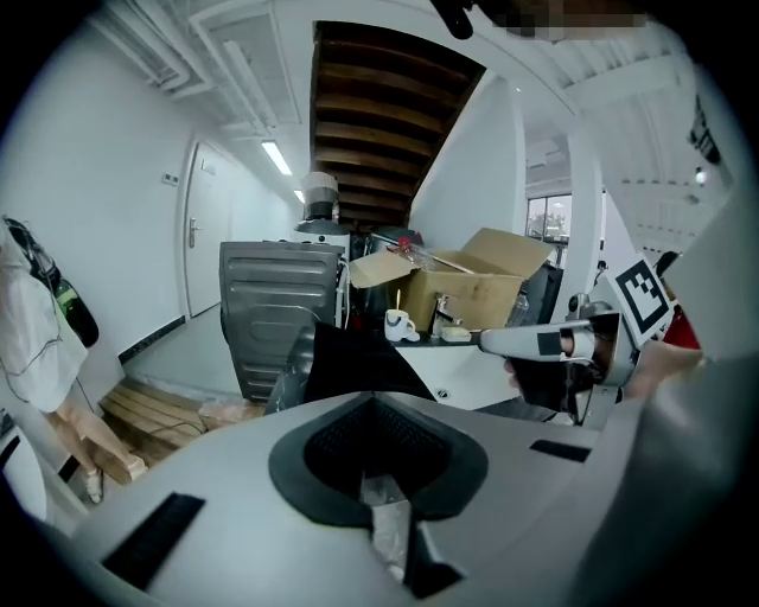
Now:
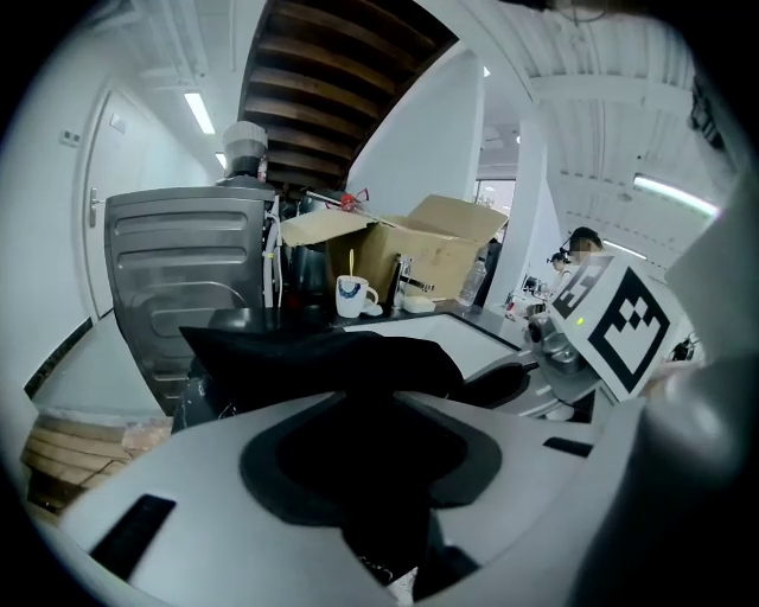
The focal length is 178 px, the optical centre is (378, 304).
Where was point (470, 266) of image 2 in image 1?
[513, 298]
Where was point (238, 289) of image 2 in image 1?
[317, 313]
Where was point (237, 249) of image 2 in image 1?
[318, 286]
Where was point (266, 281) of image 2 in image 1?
[337, 309]
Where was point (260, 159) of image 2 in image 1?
[333, 203]
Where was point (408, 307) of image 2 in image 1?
[445, 336]
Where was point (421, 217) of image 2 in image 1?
[472, 251]
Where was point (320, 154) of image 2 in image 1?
[384, 193]
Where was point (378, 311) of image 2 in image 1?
[416, 337]
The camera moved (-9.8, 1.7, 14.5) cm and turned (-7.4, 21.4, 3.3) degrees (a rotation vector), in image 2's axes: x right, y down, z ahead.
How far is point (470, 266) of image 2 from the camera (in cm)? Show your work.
Same point in image 1: (513, 298)
Lens distortion: too large to triangulate
Estimated depth ≈ 77.4 cm
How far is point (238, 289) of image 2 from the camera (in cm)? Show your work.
Same point in image 1: (317, 313)
Lens distortion: too large to triangulate
Estimated depth ≈ 45.5 cm
